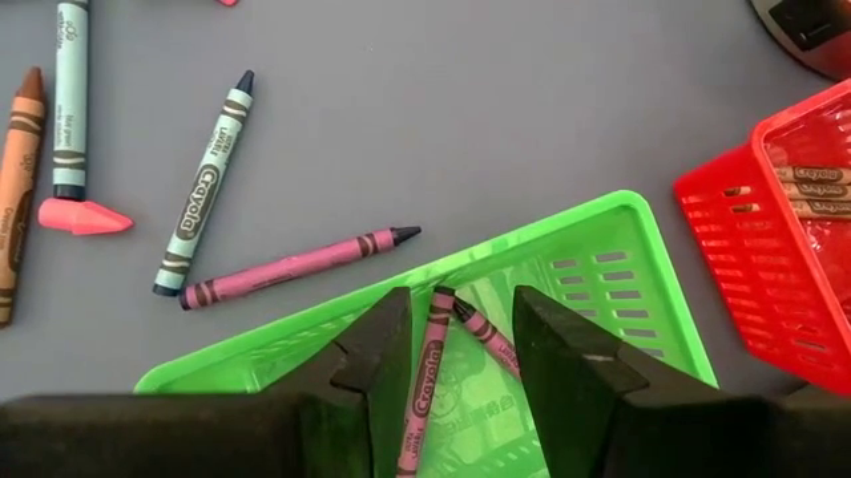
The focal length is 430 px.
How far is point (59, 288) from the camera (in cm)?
15.1
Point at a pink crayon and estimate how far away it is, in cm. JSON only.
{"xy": [435, 316], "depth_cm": 16.5}
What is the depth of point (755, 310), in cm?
17.8
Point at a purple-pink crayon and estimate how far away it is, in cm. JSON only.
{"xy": [226, 287], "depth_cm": 15.5}
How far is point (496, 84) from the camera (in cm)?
18.9
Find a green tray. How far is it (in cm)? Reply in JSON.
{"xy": [589, 254], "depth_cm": 15.7}
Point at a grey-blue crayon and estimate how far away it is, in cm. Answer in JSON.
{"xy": [173, 272], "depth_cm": 15.2}
